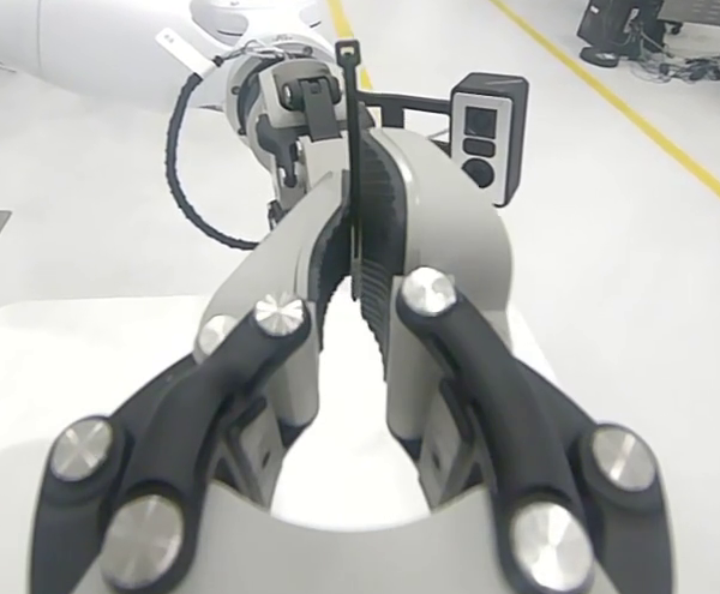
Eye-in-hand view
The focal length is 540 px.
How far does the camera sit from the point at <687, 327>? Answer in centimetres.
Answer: 169.3 centimetres from the camera.
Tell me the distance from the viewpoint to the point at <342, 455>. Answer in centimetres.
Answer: It's about 52.1 centimetres away.
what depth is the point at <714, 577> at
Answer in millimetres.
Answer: Roughly 1235 millimetres.
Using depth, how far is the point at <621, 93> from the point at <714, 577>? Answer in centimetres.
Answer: About 250.8 centimetres apart.
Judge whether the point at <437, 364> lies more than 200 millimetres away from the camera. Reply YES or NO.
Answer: NO
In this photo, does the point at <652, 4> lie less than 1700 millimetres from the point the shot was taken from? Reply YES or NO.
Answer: NO
